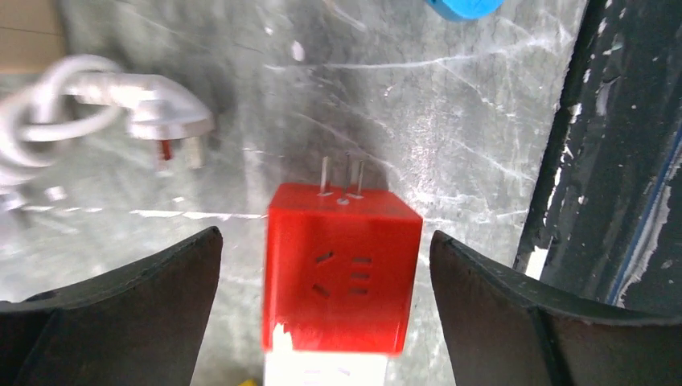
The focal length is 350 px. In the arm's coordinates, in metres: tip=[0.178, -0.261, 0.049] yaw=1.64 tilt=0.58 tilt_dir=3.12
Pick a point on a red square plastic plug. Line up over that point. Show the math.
Red square plastic plug: at (344, 237)
Going straight down, the gripper lands at: (325, 235)
Gap right in the picture ~ 0.007 m
Gap up in the picture ~ 0.008 m
Picture right, in the arm's axes = (cos(yaw), sin(yaw)) = (cos(1.64), sin(1.64)) = (-0.069, 0.998)
Picture up, in the arm's axes = (-sin(yaw), cos(yaw)) = (-0.998, -0.069)
Move = gap right * picture right + gap up * picture up = 0.007 * (-0.069, 0.998) + 0.008 * (-0.998, -0.069) = (-0.008, 0.006) m
Goal = tip + move = (0.178, -0.261) + (-0.008, 0.006) = (0.170, -0.255) m
Distance to move = sqrt((-0.008)**2 + 0.006**2) = 0.010 m
Lined up already (within 0.02 m)? 0.010 < 0.02, so yes
